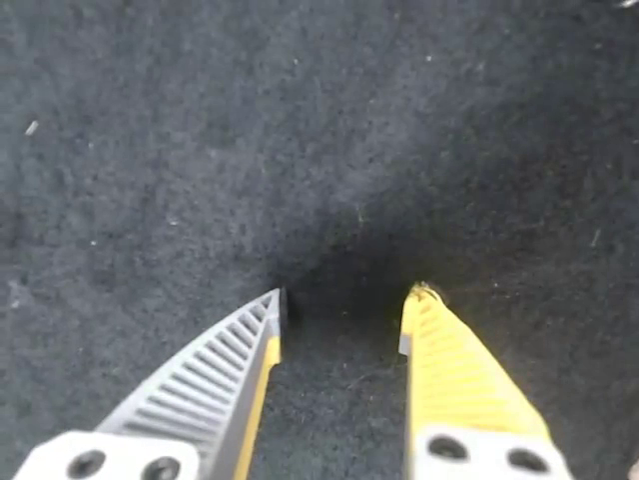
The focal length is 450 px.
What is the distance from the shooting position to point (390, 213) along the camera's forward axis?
0.363 feet

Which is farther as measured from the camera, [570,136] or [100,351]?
[100,351]

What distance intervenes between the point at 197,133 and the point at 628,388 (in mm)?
138

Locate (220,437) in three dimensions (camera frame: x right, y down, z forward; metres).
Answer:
(-0.015, 0.035, 0.078)

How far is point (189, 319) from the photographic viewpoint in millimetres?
121

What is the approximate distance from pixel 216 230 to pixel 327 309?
0.118 feet

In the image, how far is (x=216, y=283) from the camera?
0.117 metres

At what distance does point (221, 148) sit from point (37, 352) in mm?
79

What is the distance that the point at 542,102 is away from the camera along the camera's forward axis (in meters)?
0.102

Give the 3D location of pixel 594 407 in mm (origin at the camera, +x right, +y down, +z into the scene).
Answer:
(84, 51, 133)

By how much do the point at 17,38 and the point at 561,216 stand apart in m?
0.130

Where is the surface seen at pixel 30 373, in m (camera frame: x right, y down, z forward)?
(-0.079, 0.039, 0.129)

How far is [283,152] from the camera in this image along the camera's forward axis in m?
0.105

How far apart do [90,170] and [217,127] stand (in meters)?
0.032

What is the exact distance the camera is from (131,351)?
12.6 centimetres

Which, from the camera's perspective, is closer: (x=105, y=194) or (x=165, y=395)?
(x=165, y=395)

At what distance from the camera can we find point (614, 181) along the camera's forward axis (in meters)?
0.109

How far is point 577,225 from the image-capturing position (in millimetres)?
112

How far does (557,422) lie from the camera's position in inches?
5.30

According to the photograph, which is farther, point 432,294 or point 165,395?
point 432,294

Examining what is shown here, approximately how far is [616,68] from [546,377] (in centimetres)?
8.2
